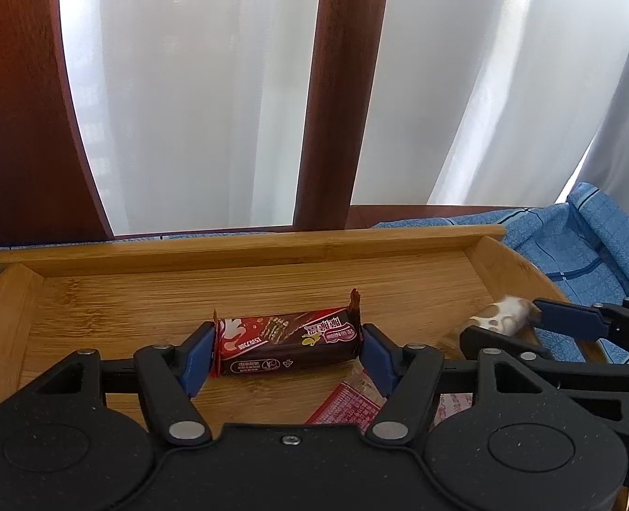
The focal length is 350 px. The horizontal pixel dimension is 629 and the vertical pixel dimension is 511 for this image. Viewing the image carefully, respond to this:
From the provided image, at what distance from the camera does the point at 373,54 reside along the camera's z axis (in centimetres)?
15.3

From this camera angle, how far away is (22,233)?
0.508ft

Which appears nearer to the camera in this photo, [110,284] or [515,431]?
[515,431]

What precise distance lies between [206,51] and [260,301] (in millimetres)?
148

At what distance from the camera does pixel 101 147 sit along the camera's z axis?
0.607ft

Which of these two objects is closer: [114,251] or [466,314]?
[114,251]

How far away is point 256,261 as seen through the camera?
0.203 metres

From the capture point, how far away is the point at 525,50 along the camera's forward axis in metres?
0.286

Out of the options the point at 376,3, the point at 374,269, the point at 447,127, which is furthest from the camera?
the point at 447,127

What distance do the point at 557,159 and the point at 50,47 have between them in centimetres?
47.2

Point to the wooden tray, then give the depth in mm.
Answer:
(245, 250), 197 mm

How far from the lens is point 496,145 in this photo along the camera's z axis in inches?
14.73

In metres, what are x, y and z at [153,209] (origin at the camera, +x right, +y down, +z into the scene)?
(-0.119, -0.034, 0.238)

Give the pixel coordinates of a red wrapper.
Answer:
(343, 406)

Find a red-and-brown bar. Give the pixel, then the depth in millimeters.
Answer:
(287,345), 141 millimeters

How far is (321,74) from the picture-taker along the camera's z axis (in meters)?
0.157

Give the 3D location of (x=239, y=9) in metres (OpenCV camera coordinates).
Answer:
(-0.039, -0.136, 0.153)

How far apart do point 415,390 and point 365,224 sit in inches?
8.26

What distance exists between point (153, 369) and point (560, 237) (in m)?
0.371

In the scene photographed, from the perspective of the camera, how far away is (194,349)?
0.109 meters
